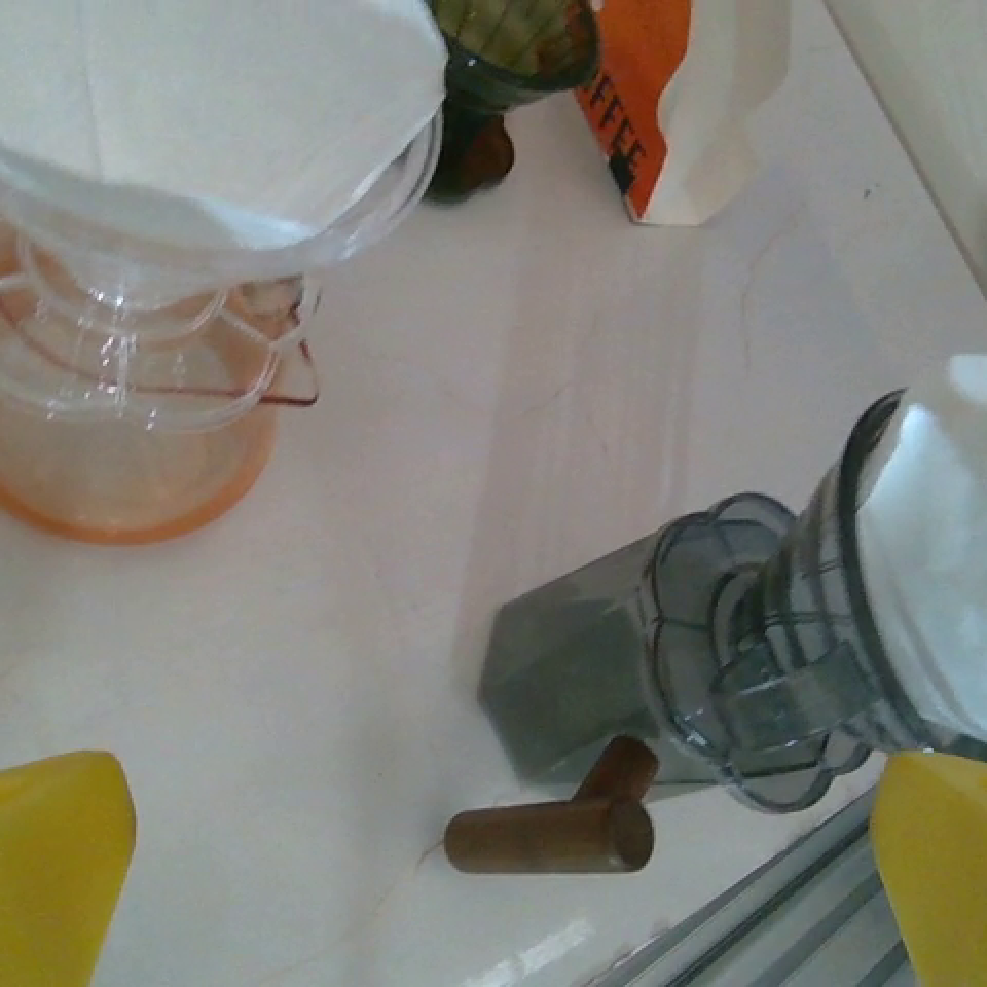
**Question:** Which would be closer to the fingertips, the orange-based dripper located at 99,412 or the orange-and-white coffee bag located at 685,103? Tell me briefly.
**Answer:** It would be the orange-based dripper.

**Question:** am i left of the brown wooden handle located at 552,833
**Answer:** yes

**Question:** How far apart are the fingertips and the dark green cup located at 510,42? Roughly is fine. Tell me briefly.
**Answer:** Something like 15 inches.

**Question:** How far ahead of the fingertips is the brown wooden handle located at 552,833, measured along the gripper's pointing direction? Roughly is fine. Tell me briefly.
**Answer:** 4 inches forward.

